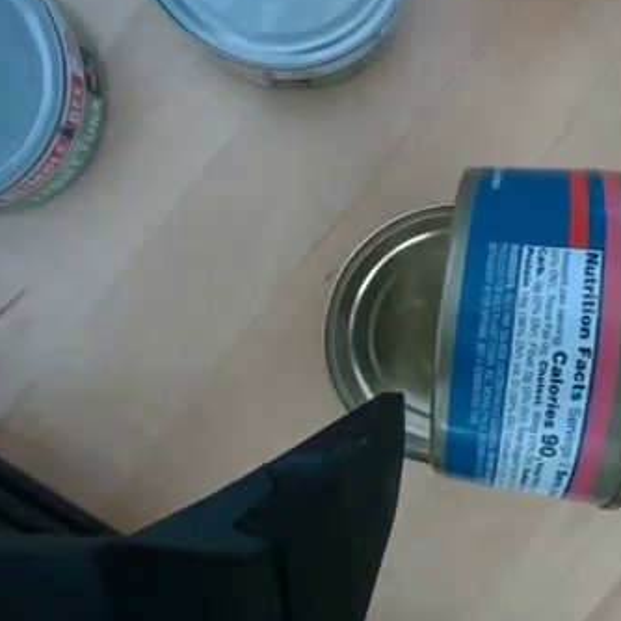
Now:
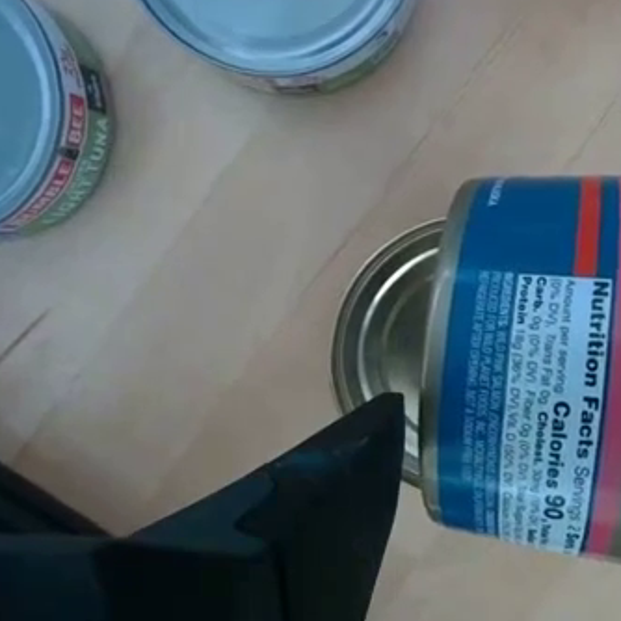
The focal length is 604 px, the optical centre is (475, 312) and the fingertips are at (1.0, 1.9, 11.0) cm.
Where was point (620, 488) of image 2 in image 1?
[604, 432]
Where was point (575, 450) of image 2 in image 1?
[570, 394]
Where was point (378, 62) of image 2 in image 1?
[368, 62]
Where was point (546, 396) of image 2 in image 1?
[546, 347]
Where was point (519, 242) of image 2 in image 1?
[521, 220]
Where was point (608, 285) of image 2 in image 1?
[599, 256]
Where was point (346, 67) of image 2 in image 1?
[341, 65]
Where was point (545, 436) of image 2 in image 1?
[545, 381]
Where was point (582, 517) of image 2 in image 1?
[572, 454]
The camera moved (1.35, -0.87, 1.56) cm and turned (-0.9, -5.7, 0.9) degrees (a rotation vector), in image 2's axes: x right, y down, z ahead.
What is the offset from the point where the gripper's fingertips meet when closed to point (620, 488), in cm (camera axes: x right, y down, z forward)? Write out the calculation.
Match in image 1: (604, 432)
Lens distortion: small
Corrected for the turn = (604, 432) rotated by (0.9, 5.7, -0.9) degrees = (670, 423)
Parallax in y = 423 - 488 = -65 px
Pixels from centre = 423 - 312 = 111 px
Depth = (focal length * move down - pixels from centre * move ahead) / parallax = (604 * (-0.87) - 111 * 1.56) / (-65) = (-525.48 - 173.16) / (-65) = -698.64 / (-65) = 10.7 cm
Right of the camera = (x - centre x) * depth / focal length = (620 - 475) * 10.7 / 604 = 2.6 cm
Down from the camera = (y - centre y) * depth / focal length = (488 - 312) * 10.7 / 604 = 3.1 cm
Offset = (right, down, depth) - fingertips = (2.6, 3.1, 10.7) - (1.0, 1.9, 11.0) = (1.6, 1.2, -0.3) cm
Would closing now pinch that exact spot? maybe
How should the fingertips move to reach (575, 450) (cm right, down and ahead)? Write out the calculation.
Match in image 1: (570, 394)
Lens distortion: small
Corrected for the turn = (570, 394) rotated by (0.9, 5.7, -0.9) degrees = (634, 384)
Parallax in y = 384 - 450 = -66 px
Pixels from centre = 384 - 312 = 72 px
Depth = (focal length * move down - pixels from centre * move ahead) / parallax = (604 * (-0.87) - 72 * 1.56) / (-66) = (-525.48 - 112.32) / (-66) = -637.8 / (-66) = 9.7 cm
Right of the camera = (x - centre x) * depth / focal length = (575 - 475) * 9.7 / 604 = 1.6 cm
Down from the camera = (y - centre y) * depth / focal length = (450 - 312) * 9.7 / 604 = 2.2 cm
Offset = (right, down, depth) - fingertips = (1.6, 2.2, 9.7) - (1.0, 1.9, 11.0) = (0.6, 0.3, -1.3) cm
Would closing now pinch that exact spot? yes
